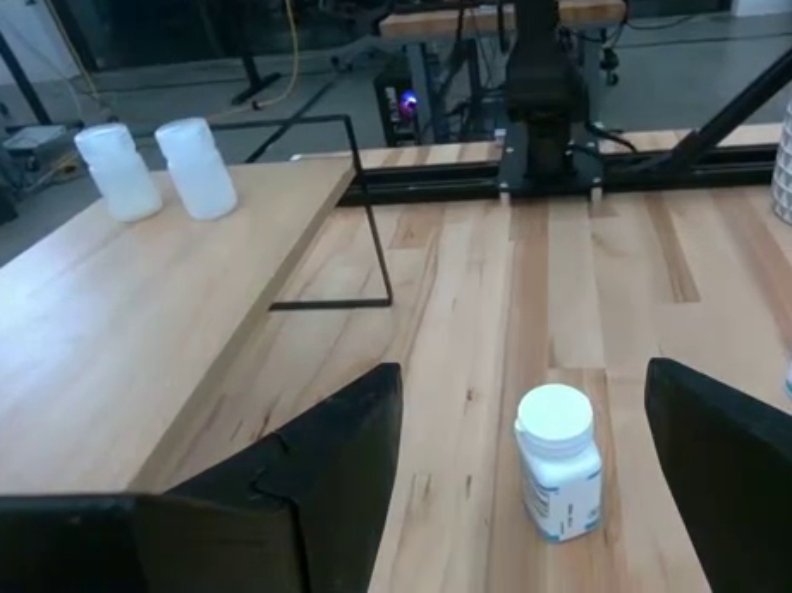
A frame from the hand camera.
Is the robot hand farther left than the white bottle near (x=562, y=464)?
Yes.
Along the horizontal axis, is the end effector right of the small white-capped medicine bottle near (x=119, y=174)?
Yes.
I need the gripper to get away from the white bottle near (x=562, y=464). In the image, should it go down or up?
Up.
